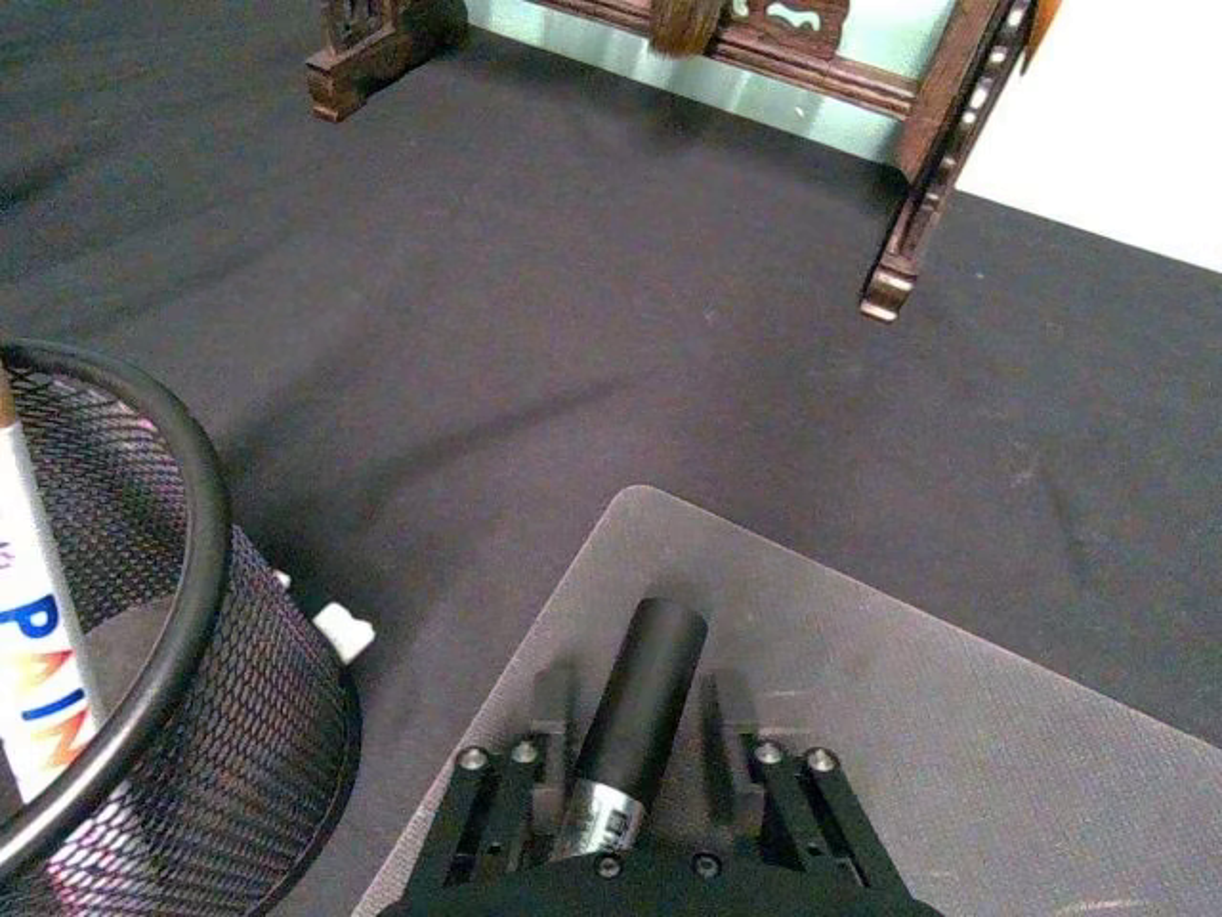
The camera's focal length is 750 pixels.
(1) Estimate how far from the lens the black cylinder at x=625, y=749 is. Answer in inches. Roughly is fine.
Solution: 6 in.
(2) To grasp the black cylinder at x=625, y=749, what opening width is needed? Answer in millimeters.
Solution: 18 mm.
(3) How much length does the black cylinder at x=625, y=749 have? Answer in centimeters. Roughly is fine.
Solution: 4 cm.
